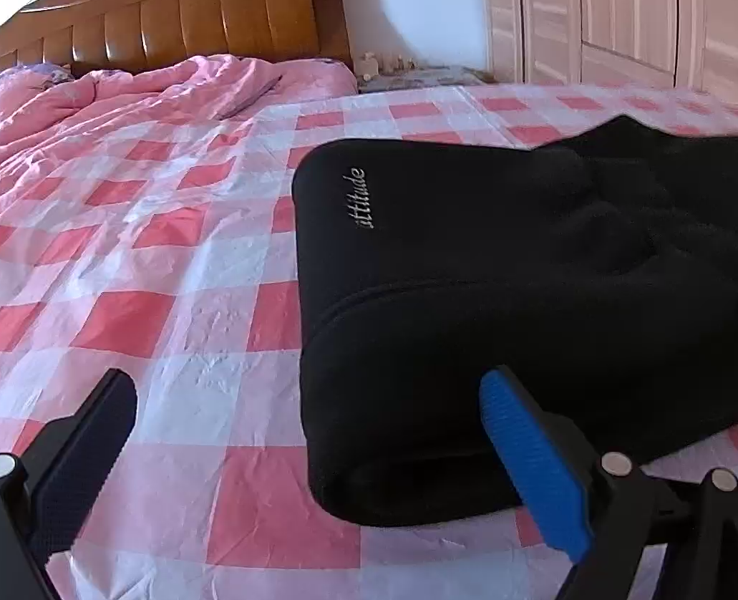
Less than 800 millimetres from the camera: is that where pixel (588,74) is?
nope
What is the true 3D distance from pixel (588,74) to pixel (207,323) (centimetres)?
121.7 centimetres
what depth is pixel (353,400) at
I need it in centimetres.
11.9 centimetres
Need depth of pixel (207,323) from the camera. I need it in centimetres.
23.9 centimetres
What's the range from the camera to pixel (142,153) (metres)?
0.483 metres
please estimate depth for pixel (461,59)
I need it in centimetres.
172.4 centimetres
